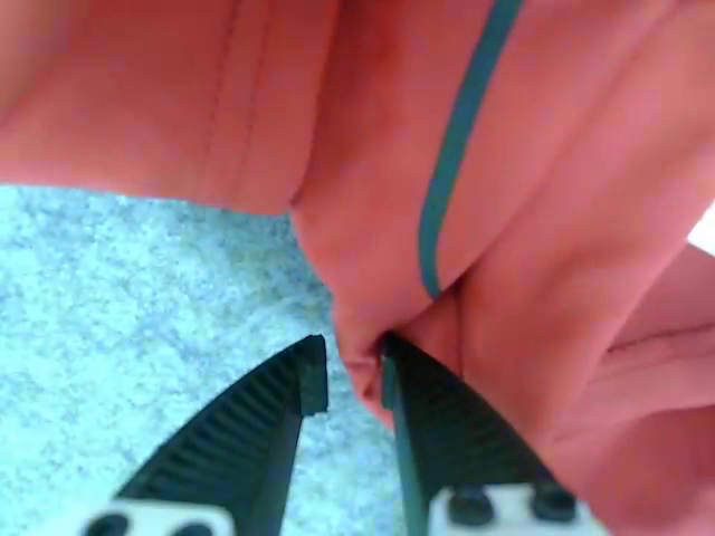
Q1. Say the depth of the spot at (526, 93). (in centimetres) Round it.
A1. The spot at (526, 93) lies at roughly 11 cm from the camera.

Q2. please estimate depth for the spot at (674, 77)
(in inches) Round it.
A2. The spot at (674, 77) appears at a camera distance of 4 in.

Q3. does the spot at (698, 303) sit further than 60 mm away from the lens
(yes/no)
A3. yes

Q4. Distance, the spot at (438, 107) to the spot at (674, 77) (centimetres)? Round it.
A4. The Euclidean distance from the spot at (438, 107) to the spot at (674, 77) measures 5 cm.

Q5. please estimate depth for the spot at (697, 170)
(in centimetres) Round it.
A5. The z-distance from the camera to the spot at (697, 170) is 11 cm.

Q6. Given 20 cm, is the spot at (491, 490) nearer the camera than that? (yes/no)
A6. yes

